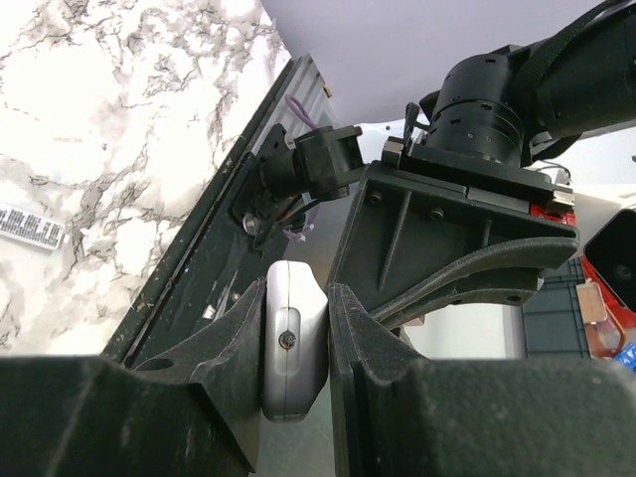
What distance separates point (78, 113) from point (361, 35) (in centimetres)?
49.6

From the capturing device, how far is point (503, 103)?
8.71 inches

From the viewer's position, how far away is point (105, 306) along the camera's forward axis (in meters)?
0.334

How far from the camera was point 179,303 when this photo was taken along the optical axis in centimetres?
40.2

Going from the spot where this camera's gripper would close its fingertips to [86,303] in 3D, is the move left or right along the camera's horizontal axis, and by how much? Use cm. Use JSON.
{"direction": "left", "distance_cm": 18.8}

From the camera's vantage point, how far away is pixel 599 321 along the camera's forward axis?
81.23 inches

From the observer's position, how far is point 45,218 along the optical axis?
30.0 centimetres

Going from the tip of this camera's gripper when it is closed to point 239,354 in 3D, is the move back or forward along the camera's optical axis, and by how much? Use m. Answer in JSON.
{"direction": "back", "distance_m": 0.065}

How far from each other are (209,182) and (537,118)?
353mm

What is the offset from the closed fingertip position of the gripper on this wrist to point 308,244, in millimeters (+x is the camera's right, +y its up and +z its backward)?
(-13, 16, -476)

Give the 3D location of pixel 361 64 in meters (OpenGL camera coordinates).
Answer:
(0.074, 0.328, -0.709)

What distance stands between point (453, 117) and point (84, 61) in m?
0.333

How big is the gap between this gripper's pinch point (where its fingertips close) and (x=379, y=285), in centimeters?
4.1

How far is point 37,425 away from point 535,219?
185mm

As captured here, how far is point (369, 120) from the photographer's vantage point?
802 millimetres

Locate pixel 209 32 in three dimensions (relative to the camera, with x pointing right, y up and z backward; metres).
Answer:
(-0.145, 0.275, -0.503)

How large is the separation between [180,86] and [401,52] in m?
0.409

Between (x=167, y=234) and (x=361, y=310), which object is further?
(x=167, y=234)

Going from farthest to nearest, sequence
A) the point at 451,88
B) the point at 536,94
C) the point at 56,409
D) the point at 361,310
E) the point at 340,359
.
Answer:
the point at 451,88, the point at 536,94, the point at 361,310, the point at 340,359, the point at 56,409

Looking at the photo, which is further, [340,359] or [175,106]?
[175,106]

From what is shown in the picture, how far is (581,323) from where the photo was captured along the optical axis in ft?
6.861

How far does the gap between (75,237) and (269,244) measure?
0.846 ft

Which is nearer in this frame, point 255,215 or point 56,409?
point 56,409

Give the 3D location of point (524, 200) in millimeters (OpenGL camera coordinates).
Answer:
(96, 20, -183)

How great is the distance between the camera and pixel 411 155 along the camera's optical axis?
188 millimetres

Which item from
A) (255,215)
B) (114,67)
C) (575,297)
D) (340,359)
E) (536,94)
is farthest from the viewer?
(575,297)

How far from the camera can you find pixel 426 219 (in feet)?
0.618
